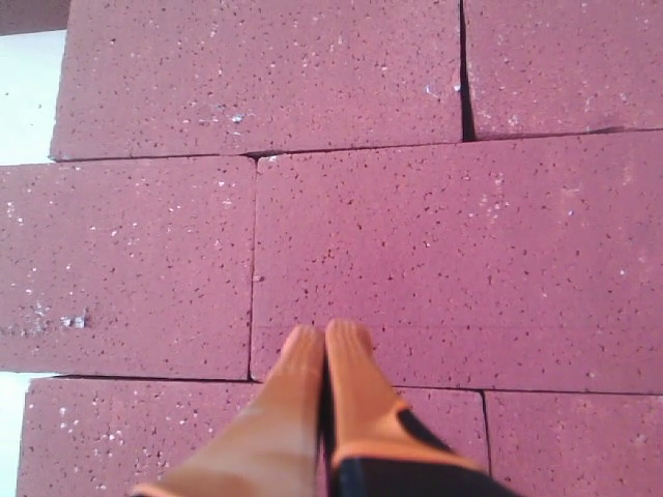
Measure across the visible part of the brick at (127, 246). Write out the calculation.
True size ≈ 11.9 cm
Endpoints: (127, 161), (127, 374)
Apparent size = 374 - 161 = 213 px
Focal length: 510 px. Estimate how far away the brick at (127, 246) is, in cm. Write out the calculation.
Depth = focal length × true size / apparent size = 510 × 11.9 / 213 = 28.5 cm
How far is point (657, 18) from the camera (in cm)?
25.4
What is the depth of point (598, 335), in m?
0.231
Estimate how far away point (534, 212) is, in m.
0.247
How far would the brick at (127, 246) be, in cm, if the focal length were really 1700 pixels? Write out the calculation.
Depth = focal length × true size / apparent size = 1700 × 11.9 / 213 = 95.0 cm
